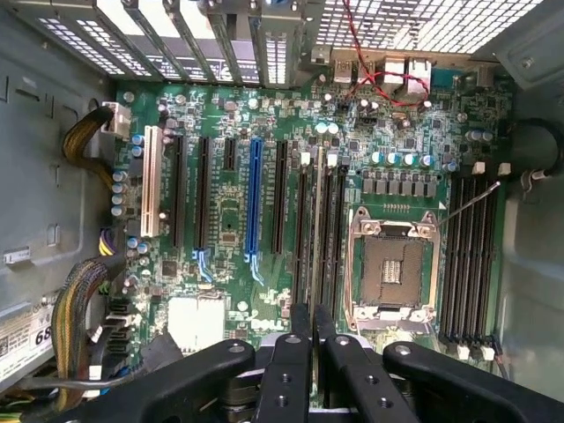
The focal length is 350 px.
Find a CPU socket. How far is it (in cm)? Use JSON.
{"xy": [392, 269], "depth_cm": 28.3}
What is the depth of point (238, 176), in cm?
27.8
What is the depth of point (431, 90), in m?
0.277
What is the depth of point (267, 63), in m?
0.225
